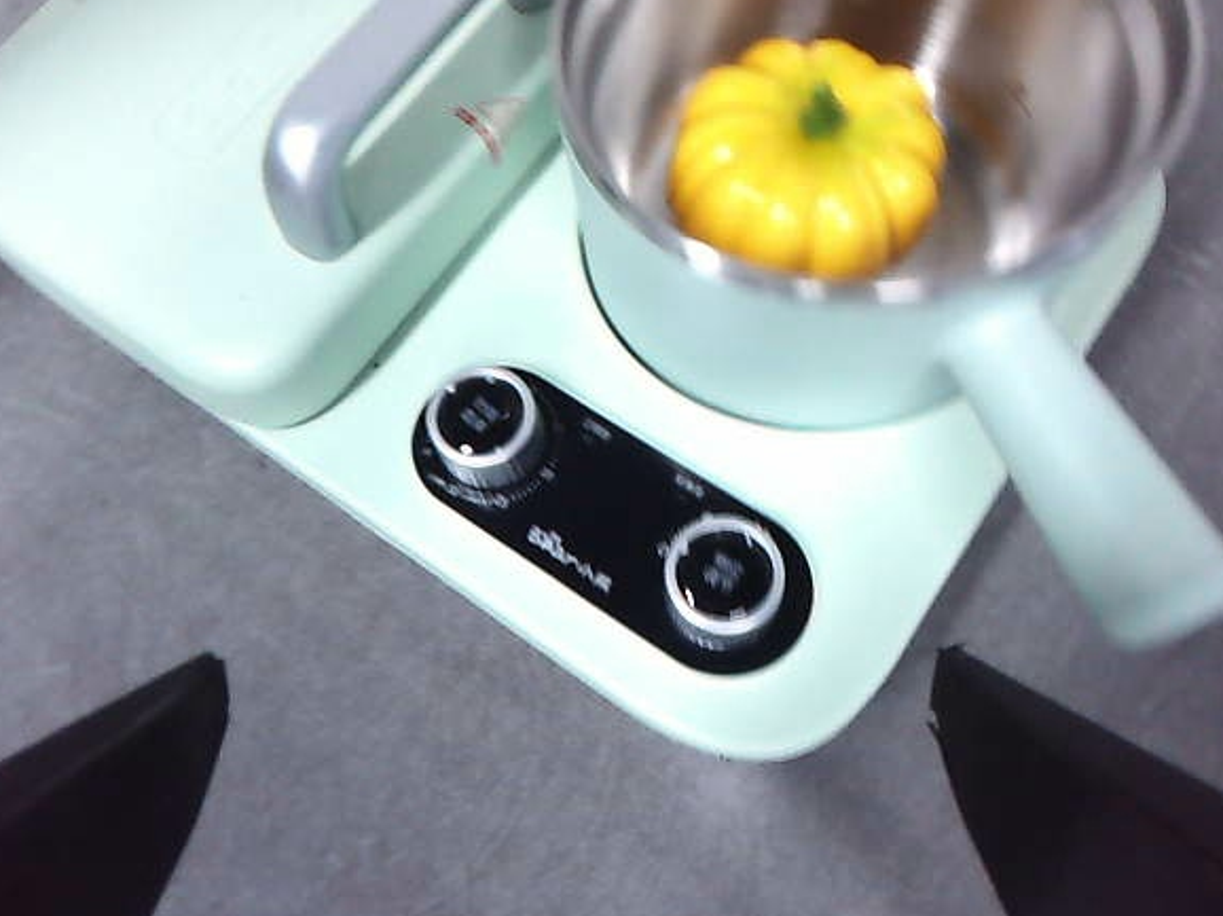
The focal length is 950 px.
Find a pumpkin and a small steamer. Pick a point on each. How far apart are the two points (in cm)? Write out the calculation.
Pumpkin: at (809, 155), depth ~ 26.3 cm
Small steamer: at (773, 341), depth ~ 24.1 cm
Offset in the image plane ~ 5.5 cm
Depth offset = 26.3 - 24.1 = 2.2 cm
Straight-line distance = sqrt(offset in the image plane**2 + depth offset**2) = sqrt(5.5**2 + 2.2**2) = 5.9 cm
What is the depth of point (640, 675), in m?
0.269
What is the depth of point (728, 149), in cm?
26.5
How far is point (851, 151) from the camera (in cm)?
26.2
